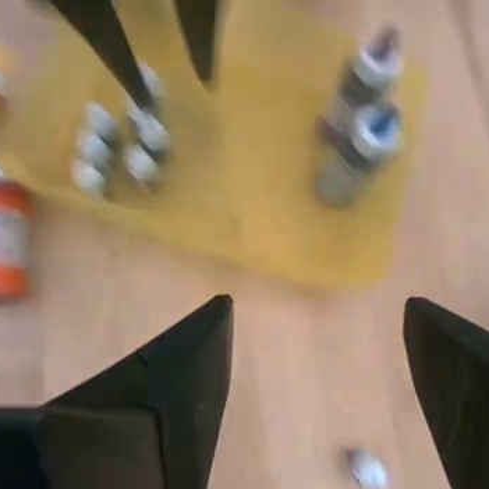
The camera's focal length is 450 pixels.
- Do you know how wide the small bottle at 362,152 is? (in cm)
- 2.8 cm
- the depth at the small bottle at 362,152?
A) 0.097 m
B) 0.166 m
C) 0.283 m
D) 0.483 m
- C
